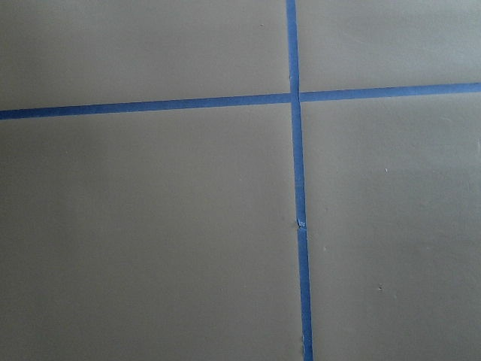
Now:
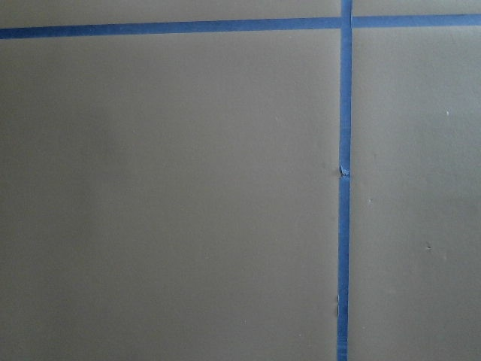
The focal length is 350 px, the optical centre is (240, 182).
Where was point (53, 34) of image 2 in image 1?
[46, 114]
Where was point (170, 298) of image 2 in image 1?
[151, 344]
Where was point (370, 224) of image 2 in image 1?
[326, 269]
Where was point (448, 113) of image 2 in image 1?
[387, 170]
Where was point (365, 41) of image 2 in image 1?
[312, 112]
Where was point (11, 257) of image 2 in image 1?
[7, 311]
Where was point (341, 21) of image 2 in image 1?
[291, 96]
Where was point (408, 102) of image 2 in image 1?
[352, 162]
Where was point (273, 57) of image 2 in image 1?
[235, 128]
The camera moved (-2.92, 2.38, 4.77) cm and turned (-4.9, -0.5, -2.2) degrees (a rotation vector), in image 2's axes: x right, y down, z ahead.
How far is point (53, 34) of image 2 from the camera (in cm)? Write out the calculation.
Match in image 1: (46, 114)
Lens distortion: small
Corrected for the turn = (46, 114) rotated by (4.9, 0.5, 2.2) degrees = (49, 75)
Shift in y = 75 - 34 = 41 px
Pixels from centre = 75 - 182 = -107 px
Depth = (focal length · move down - pixels from centre · move ahead) / shift = (350 · 2.38 - (-107) · 4.77) / 41 = (833 - (-510.39)) / 41 = 1343.39 / 41 = 32.8 cm
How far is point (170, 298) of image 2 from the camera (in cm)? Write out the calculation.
Match in image 1: (151, 344)
Lens distortion: small
Corrected for the turn = (151, 344) rotated by (4.9, 0.5, 2.2) degrees = (152, 305)
Shift in x = 152 - 170 = -18 px
Pixels from centre = 152 - 240 = -88 px
Depth = (focal length · move right - pixels from centre · move ahead) / shift = (350 · (-2.92) - (-88) · 4.77) / (-18) = (-1022 - (-419.76)) / (-18) = -602.24 / (-18) = 33.5 cm
